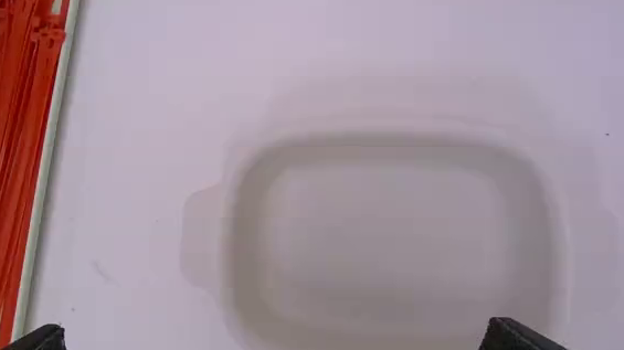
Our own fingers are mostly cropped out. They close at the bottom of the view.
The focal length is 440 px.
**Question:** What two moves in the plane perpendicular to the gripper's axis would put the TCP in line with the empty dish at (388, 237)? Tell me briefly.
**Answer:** Shift 2.9 in right and 3.2 in down.

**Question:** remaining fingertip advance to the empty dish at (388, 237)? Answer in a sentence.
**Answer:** In the pointing direction, the distance still to close between the jaws and the empty dish at (388, 237) is 6.7 in.

